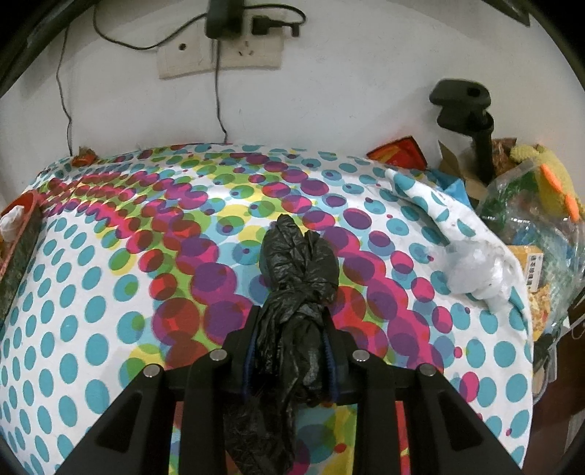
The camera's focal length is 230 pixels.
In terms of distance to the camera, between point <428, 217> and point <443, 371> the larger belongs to point <428, 217>.
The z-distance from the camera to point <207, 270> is 0.154 m.
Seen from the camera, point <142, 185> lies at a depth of 0.223 m.
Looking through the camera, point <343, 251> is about 0.172 m away.
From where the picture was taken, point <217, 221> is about 0.187 m away.
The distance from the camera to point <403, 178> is 0.203 m.
